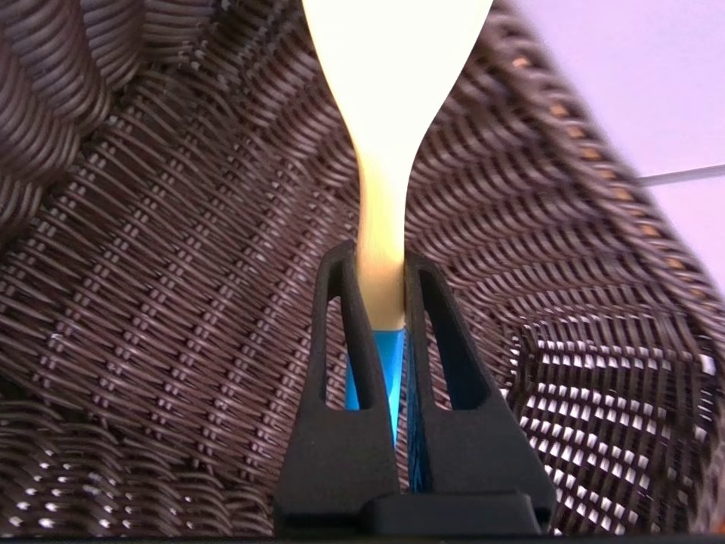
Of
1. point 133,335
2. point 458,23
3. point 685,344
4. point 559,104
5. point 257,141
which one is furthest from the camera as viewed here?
point 685,344

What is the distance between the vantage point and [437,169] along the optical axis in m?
0.19

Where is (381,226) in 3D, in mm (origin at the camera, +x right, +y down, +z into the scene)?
(4, -11, 124)

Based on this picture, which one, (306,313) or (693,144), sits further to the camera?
(306,313)

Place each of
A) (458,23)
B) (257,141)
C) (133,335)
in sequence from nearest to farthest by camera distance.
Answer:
(458,23) < (133,335) < (257,141)

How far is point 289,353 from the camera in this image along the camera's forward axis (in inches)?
8.19

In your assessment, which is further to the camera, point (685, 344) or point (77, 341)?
point (685, 344)

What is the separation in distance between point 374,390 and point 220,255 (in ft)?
0.39

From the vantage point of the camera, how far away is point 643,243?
7.15 inches

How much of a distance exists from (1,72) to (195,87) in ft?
0.28

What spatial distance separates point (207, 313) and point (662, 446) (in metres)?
0.20

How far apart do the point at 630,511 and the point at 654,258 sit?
11.3 centimetres

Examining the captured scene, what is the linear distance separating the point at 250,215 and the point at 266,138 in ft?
0.11

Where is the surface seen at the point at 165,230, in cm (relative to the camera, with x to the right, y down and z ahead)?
(-7.4, -1.5, 17.9)

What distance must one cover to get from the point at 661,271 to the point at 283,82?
160 millimetres

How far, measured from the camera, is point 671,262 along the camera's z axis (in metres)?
0.19

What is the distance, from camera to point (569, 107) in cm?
15.3

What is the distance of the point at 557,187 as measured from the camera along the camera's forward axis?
0.17 metres

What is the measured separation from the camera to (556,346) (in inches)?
10.34

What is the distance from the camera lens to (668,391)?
8.91 inches

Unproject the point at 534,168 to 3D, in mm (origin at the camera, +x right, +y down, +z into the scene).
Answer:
(58, -35, 169)

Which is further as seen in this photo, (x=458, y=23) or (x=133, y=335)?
(x=133, y=335)

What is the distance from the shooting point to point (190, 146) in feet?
0.60
